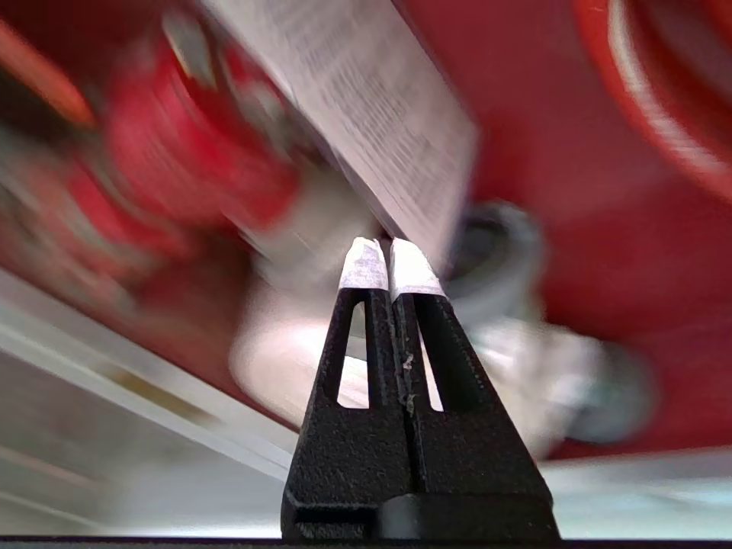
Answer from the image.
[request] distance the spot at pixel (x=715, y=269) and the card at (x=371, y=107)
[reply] 371 mm
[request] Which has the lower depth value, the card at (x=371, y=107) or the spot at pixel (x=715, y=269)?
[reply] The card at (x=371, y=107)
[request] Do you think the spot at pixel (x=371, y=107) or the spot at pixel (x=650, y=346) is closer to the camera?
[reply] The spot at pixel (x=371, y=107)
